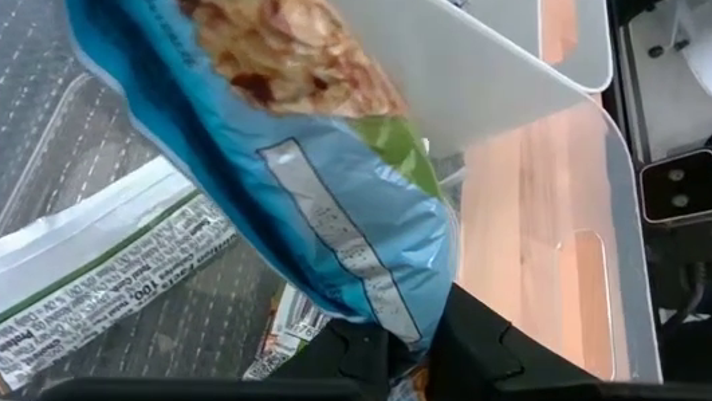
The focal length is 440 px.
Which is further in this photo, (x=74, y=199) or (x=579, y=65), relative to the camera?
(x=579, y=65)

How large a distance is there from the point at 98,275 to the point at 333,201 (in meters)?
0.113

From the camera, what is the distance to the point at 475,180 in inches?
9.78

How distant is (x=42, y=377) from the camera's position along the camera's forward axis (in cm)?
13.5

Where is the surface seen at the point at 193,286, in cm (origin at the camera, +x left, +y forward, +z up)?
(6.5, 17.0, -3.4)

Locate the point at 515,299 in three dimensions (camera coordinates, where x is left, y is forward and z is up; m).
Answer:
(-0.088, 0.239, -0.055)

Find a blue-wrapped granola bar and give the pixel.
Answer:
(303,170)

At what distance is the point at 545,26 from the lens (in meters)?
0.225

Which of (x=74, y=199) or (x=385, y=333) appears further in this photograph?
(x=74, y=199)

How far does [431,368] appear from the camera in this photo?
78 millimetres

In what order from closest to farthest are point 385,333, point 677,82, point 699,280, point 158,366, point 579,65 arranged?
point 385,333, point 158,366, point 579,65, point 699,280, point 677,82

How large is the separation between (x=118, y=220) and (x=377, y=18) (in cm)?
12.0

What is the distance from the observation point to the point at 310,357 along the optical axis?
0.063 metres

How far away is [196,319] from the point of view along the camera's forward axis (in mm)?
166

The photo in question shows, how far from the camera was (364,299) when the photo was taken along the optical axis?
0.265ft

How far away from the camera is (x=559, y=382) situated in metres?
0.056

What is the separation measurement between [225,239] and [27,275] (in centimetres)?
6.9

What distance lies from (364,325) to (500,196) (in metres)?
0.202
